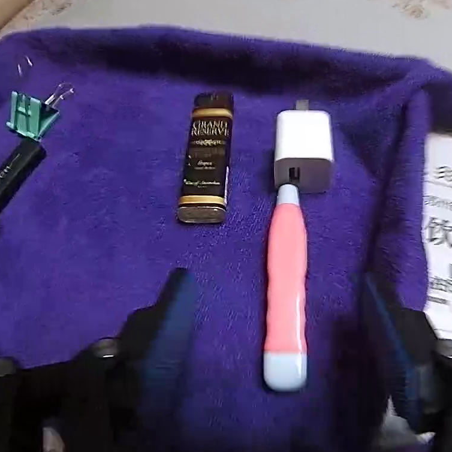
How wide does the white cube-shaped USB charger measure? I need it in m. Answer in JSON.
=> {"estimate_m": 0.025}
What does the white cube-shaped USB charger measure lengthwise? I need it in m. Answer in JSON.
=> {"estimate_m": 0.039}
Compute the depth of the white cube-shaped USB charger in camera coordinates. I need it in m. Answer in JSON.
=> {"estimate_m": 0.158}
